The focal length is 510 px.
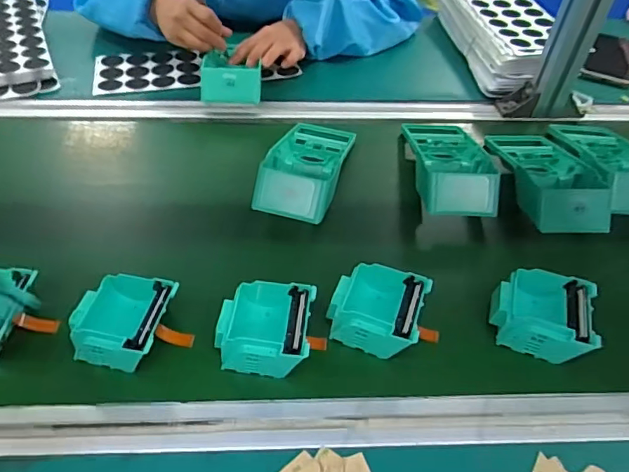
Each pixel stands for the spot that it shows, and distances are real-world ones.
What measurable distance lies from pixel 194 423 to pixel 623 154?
586 millimetres

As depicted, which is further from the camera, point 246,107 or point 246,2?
point 246,2

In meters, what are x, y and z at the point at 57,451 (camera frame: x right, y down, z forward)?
(-0.187, 0.157, 0.371)

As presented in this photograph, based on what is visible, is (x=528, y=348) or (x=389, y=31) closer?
(x=528, y=348)

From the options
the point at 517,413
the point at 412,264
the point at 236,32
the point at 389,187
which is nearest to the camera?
the point at 517,413

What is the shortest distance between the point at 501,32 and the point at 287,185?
1.477 ft

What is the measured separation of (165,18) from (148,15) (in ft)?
0.118

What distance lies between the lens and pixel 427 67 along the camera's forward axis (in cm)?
84.3

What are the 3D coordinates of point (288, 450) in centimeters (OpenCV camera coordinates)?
(-2.0, 16.3, 39.3)

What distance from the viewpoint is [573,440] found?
40.4cm

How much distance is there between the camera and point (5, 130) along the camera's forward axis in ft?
2.139

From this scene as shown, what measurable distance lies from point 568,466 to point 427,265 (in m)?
0.210

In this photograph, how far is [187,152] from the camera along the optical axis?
728 millimetres

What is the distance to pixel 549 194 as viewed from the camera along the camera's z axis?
1.780 feet

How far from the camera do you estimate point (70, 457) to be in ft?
1.209

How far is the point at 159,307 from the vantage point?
431 mm

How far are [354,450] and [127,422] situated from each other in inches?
7.04

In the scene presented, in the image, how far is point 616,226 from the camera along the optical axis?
57.8 centimetres

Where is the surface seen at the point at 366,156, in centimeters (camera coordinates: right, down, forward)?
(6.5, -10.1, 64.9)

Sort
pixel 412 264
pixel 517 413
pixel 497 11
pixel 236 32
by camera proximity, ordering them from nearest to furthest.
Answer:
pixel 517 413 → pixel 412 264 → pixel 497 11 → pixel 236 32

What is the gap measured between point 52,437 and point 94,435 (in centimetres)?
3.0

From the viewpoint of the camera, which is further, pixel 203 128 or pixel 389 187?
pixel 203 128

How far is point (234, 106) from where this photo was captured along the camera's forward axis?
0.704 meters
